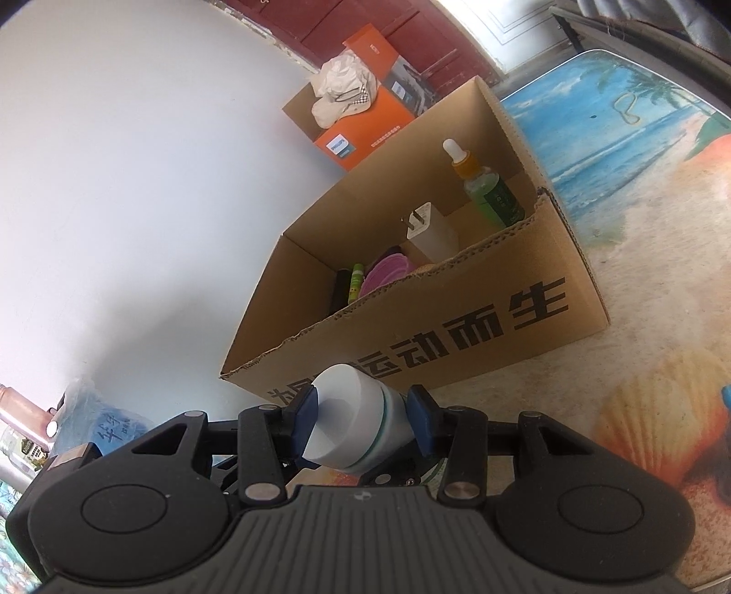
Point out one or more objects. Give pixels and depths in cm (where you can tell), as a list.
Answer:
- blue bag (101, 425): 42.6 cm
- small green tube (355, 283)
- table (640, 256): 16.3 cm
- box (457, 338): 18.6 cm
- cap (347, 421): 12.4 cm
- green dropper bottle (489, 192): 23.8 cm

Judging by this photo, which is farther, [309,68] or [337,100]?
[309,68]

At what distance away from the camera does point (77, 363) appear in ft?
1.933

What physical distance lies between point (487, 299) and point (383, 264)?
0.695ft

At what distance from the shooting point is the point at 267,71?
1.353 m

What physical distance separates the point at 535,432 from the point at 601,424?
0.106m

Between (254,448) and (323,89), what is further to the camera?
(323,89)

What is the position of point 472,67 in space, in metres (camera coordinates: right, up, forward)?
(0.580, 1.310, 1.420)

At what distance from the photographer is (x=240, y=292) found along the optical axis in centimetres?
96.4

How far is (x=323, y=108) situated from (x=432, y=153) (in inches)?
43.04

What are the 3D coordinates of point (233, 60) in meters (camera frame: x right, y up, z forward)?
(-0.618, 1.193, 1.215)

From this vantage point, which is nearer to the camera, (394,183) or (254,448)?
(254,448)

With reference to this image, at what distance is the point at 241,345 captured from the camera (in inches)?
12.58

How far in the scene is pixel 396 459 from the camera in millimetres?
127

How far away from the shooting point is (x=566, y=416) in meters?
0.160

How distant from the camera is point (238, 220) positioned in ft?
3.370

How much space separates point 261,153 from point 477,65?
1.245 meters

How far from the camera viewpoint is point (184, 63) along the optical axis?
3.325ft
